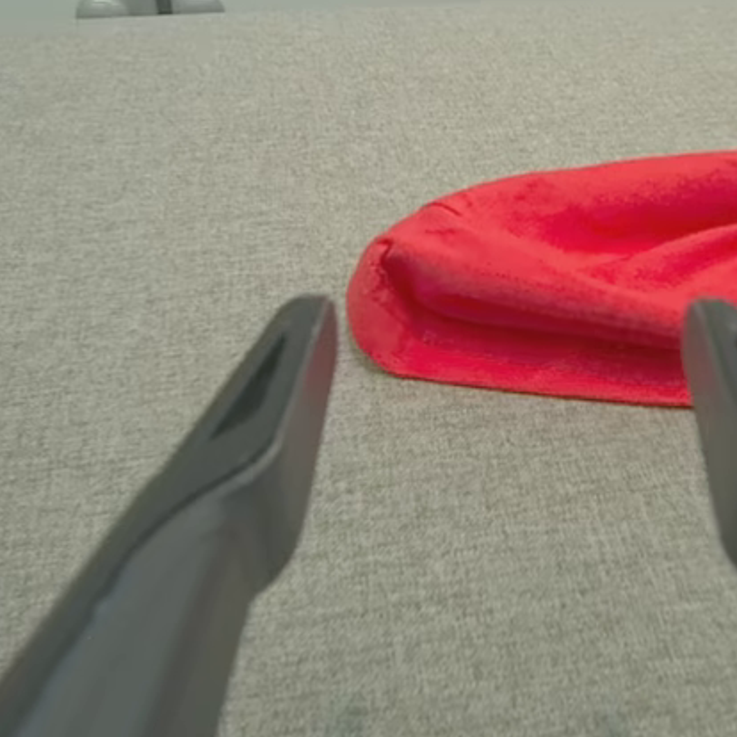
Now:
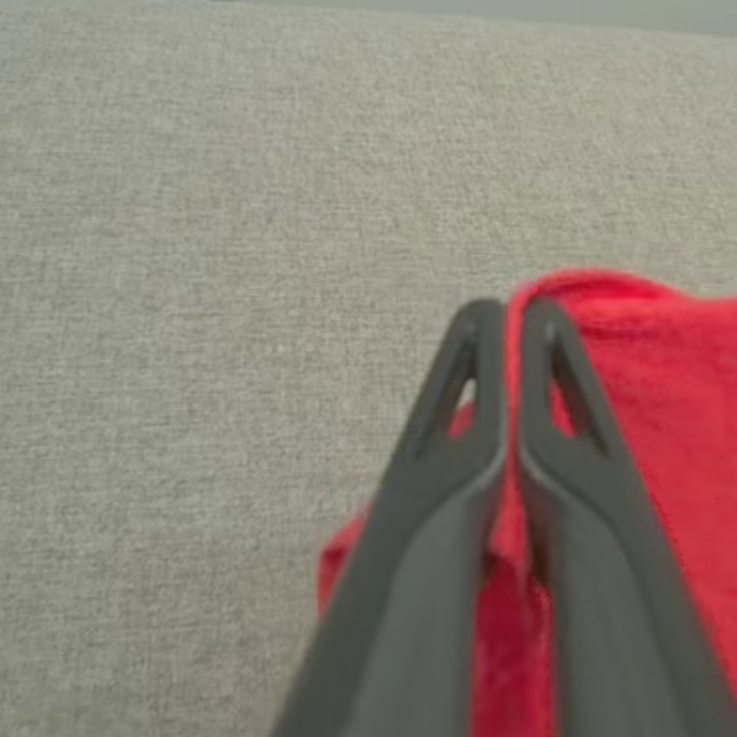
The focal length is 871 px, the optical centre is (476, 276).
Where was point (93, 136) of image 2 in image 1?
[67, 66]
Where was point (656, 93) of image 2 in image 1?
[534, 16]
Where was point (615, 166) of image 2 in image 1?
[489, 51]
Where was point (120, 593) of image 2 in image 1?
[55, 283]
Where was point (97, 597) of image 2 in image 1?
[37, 285]
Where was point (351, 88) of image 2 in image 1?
[274, 29]
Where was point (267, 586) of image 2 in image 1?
[170, 273]
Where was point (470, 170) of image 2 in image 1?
[365, 60]
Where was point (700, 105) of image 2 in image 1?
[573, 20]
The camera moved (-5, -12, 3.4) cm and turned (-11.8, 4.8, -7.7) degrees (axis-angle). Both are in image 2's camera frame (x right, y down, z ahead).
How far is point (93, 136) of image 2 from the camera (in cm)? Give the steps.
In image 1: (67, 66)
Lens distortion: small
Corrected for the turn = (67, 66) rotated by (11.8, -4.8, 7.7) degrees = (-16, -219)
Parallax in y = -219 - 136 = -355 px
Pixels from centre = -219 - 276 = -495 px
Depth = (focal length · move down - pixels from centre · move ahead) / parallax = (871 · (-12) - (-495) · 3.4) / (-355) = (-10452 - (-1683)) / (-355) = -8769 / (-355) = 24.7 cm
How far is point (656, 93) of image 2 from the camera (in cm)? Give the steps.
In image 1: (534, 16)
Lens distortion: small
Corrected for the turn = (534, 16) rotated by (11.8, -4.8, 7.7) degrees = (513, -187)
Parallax in y = -187 - 93 = -280 px
Pixels from centre = -187 - 276 = -463 px
Depth = (focal length · move down - pixels from centre · move ahead) / parallax = (871 · (-12) - (-463) · 3.4) / (-280) = (-10452 - (-1574.2)) / (-280) = -8877.8 / (-280) = 31.7 cm
